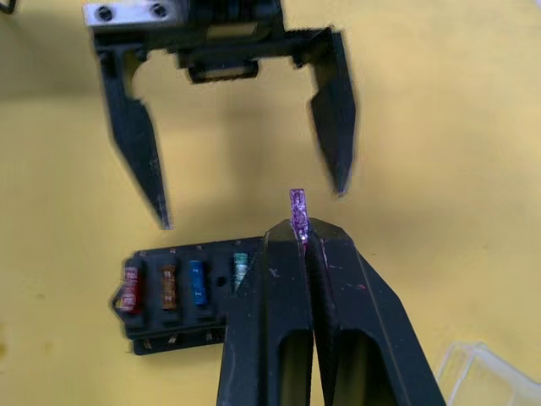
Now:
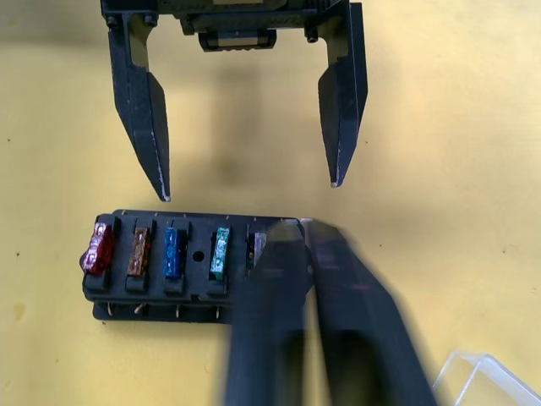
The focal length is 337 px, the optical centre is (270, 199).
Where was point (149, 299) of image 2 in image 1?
[182, 328]
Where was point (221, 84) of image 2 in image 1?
[218, 122]
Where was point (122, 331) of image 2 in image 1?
[155, 361]
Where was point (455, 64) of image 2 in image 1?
[424, 85]
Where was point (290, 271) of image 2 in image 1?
on the gripper
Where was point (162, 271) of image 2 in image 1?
[192, 300]
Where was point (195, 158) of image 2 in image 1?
[203, 193]
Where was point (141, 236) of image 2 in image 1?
[168, 273]
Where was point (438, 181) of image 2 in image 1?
[421, 193]
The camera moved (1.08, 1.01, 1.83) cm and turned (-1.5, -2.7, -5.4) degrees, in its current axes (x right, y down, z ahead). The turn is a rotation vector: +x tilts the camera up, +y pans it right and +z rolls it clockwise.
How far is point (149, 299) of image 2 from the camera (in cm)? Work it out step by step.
Match in image 1: (182, 328)
Lens distortion: small
Corrected for the turn = (182, 328) rotated by (1.5, 2.7, 5.4) degrees = (188, 309)
Parallax in x = 188 - 149 = 39 px
Pixels from centre = 188 - 270 = -82 px
Depth = (focal length × move right - pixels from centre × move ahead) / parallax = (337 × 1.08 - (-82) × 1.83) / 39 = (363.96 - (-150.06)) / 39 = 514.02 / 39 = 13.2 cm
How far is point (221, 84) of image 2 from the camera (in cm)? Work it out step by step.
Match in image 1: (218, 122)
Lens distortion: small
Corrected for the turn = (218, 122) rotated by (1.5, 2.7, 5.4) degrees = (242, 109)
Parallax in y = 109 - 84 = 25 px
Pixels from centre = 109 - 199 = -90 px
Depth = (focal length × move down - pixels from centre × move ahead) / parallax = (337 × 1.01 - (-90) × 1.83) / 25 = (340.37 - (-164.7)) / 25 = 505.07 / 25 = 20.2 cm
